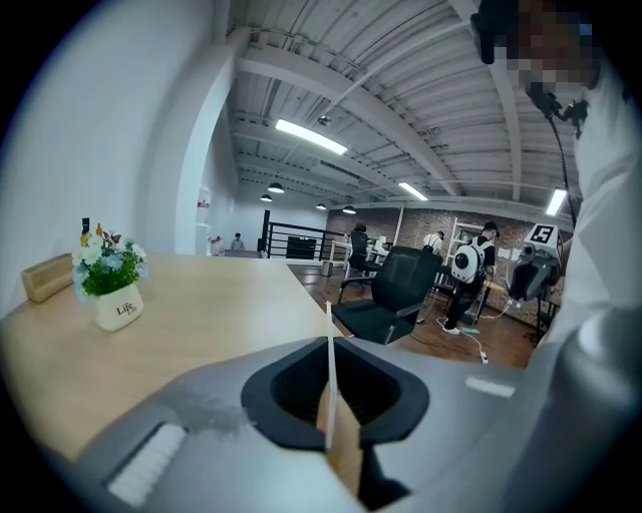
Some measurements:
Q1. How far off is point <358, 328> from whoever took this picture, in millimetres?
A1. Around 904 millimetres

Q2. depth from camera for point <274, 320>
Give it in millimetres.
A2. Around 343 millimetres

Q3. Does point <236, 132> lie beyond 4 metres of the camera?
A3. No

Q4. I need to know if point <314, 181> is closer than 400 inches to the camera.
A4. Yes

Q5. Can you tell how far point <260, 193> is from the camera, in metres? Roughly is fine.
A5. Around 4.44 metres

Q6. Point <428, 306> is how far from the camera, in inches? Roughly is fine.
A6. Around 91 inches

